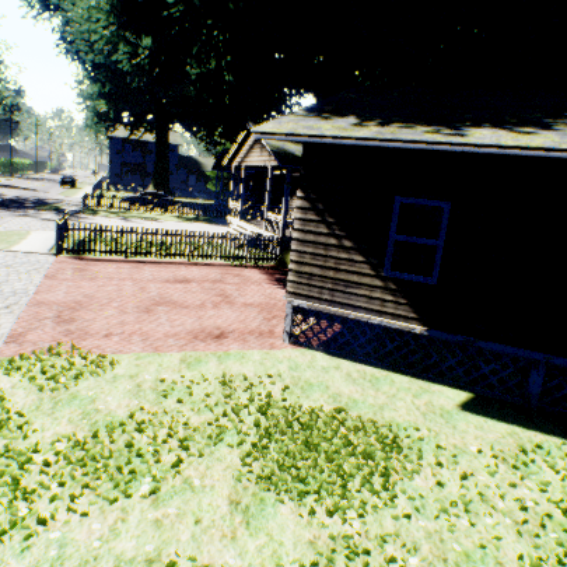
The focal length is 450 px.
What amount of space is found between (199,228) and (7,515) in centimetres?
2704

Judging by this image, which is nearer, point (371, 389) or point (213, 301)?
point (371, 389)

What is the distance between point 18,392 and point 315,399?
186 inches

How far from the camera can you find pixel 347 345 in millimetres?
10676

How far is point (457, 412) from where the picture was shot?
794 cm

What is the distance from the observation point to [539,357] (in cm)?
813

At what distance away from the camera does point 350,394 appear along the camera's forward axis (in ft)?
26.8

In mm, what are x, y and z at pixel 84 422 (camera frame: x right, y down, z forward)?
(-2791, 1941, 6266)

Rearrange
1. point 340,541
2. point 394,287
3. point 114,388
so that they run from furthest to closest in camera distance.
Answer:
point 394,287, point 114,388, point 340,541

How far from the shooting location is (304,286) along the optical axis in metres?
9.91

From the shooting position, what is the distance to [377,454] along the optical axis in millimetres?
6345

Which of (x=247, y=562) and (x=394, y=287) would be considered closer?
(x=247, y=562)

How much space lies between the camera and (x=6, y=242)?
17.7 meters

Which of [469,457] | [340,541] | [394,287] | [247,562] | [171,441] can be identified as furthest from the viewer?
[394,287]

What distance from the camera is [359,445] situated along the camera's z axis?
6491 millimetres

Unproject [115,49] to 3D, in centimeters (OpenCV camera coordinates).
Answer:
(-640, -890, 1674)

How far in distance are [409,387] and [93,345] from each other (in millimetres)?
6304

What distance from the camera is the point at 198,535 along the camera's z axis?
456 centimetres

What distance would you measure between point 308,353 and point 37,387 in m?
5.29

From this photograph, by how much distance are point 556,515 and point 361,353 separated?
464cm

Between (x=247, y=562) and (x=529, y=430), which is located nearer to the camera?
(x=247, y=562)

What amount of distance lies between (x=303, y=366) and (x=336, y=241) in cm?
268

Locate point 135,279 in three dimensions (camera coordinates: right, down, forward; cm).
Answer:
(-489, -14, 1465)
